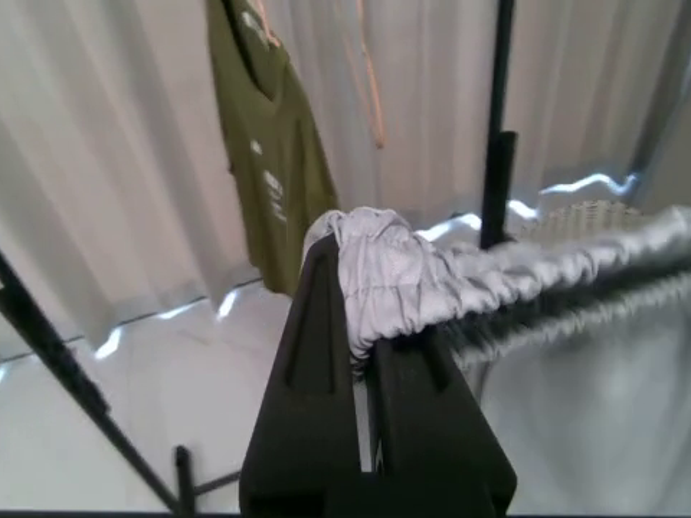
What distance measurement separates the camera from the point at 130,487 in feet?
3.642

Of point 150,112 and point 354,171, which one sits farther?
point 354,171

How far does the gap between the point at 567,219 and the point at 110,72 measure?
1.120m

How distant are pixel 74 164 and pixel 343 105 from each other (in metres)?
0.754

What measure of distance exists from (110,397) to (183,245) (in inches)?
19.80

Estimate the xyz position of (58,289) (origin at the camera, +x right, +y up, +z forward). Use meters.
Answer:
(-0.851, -0.092, 1.312)

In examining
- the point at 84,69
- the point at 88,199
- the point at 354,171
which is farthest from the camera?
the point at 354,171

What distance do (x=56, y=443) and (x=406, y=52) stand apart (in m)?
1.474

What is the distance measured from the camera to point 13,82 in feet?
3.367

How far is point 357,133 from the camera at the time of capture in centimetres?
139.6

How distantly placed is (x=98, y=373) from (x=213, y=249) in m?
0.529

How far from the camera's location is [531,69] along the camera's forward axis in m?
1.518

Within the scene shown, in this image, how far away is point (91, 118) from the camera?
1.132 m

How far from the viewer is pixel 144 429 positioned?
4.059ft

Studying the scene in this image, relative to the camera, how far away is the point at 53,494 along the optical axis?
43.66 inches

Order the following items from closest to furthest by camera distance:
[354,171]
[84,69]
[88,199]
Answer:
[84,69]
[88,199]
[354,171]

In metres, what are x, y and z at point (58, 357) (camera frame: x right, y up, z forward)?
(-0.418, -0.144, 0.645)

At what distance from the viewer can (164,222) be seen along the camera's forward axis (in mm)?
1380

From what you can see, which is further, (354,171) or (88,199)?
(354,171)

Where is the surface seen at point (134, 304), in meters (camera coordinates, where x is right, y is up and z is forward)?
(-0.711, -0.153, 1.518)

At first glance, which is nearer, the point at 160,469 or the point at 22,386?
the point at 160,469

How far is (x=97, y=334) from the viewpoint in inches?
56.77

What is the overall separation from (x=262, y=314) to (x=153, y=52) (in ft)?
2.742
